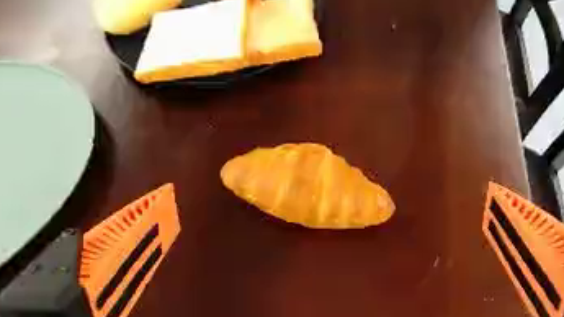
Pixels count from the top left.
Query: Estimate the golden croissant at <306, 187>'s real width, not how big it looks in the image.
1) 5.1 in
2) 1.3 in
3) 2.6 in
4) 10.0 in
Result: 3) 2.6 in
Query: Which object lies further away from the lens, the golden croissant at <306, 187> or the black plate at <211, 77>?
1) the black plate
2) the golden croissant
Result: 1) the black plate
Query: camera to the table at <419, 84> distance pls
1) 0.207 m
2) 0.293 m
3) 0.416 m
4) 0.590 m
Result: 3) 0.416 m
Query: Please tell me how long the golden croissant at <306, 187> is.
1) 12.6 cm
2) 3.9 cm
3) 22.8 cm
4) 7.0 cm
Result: 1) 12.6 cm
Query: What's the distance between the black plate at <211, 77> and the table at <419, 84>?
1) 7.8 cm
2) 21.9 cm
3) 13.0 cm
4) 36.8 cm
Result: 2) 21.9 cm
